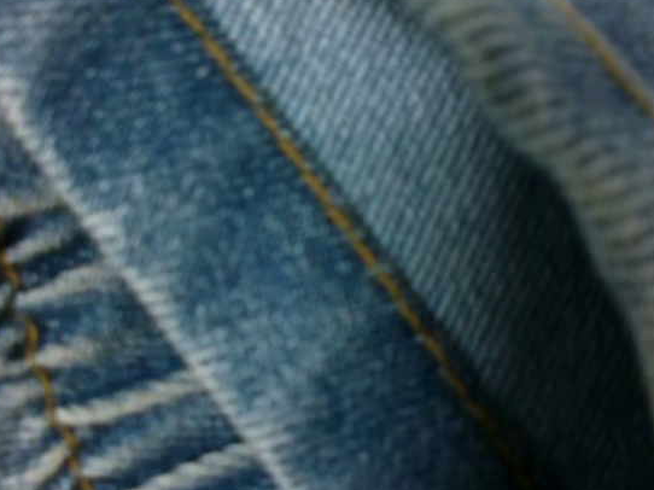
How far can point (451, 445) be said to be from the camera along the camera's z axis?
0.264ft

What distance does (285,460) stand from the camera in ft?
0.27

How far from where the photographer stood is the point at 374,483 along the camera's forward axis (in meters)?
0.08

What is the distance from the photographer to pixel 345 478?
8.1 centimetres

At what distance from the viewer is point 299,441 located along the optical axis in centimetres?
8.2

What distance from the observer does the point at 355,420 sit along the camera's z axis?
8.1 cm

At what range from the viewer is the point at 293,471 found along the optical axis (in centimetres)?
8.3

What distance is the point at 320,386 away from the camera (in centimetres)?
8.2

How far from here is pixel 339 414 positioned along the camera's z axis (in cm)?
8.2
